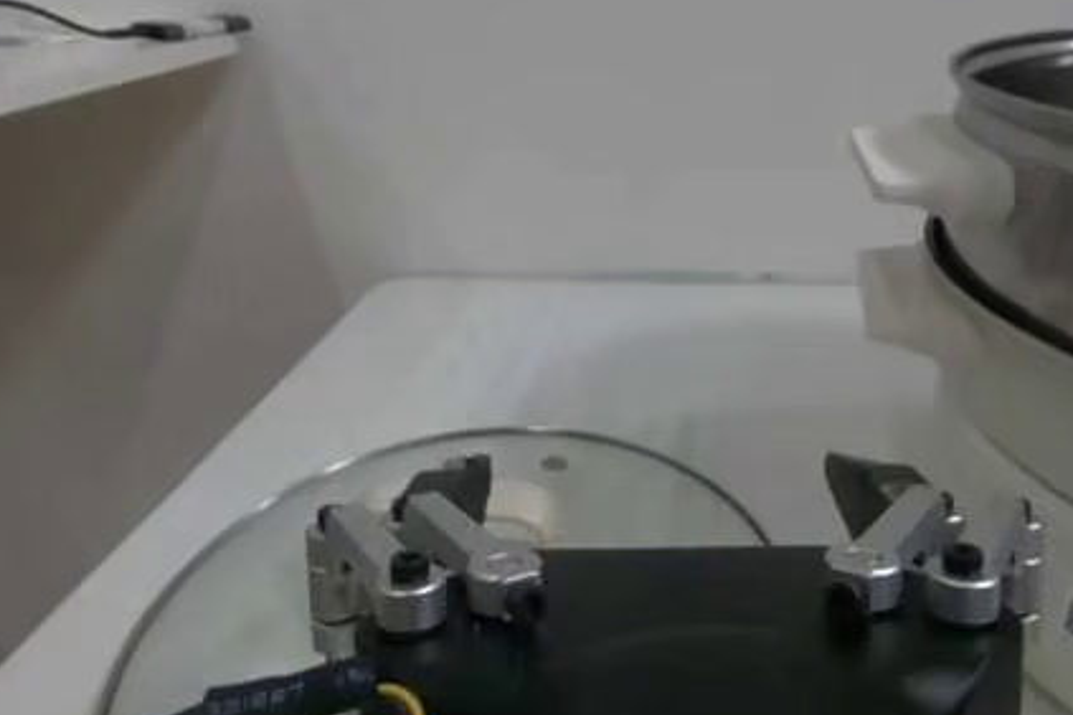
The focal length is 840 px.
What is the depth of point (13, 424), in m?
0.853
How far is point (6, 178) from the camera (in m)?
0.746
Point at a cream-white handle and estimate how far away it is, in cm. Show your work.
Pixel: (932, 171)
Edge pixels: (863, 168), (1010, 168)
Apparent size = 1010 - 863 = 147 px
True size: about 4.8 cm
Distance = focal length * true size / apparent size = 840 * 4.8 / 147 = 27.4 cm
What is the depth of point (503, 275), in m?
0.720
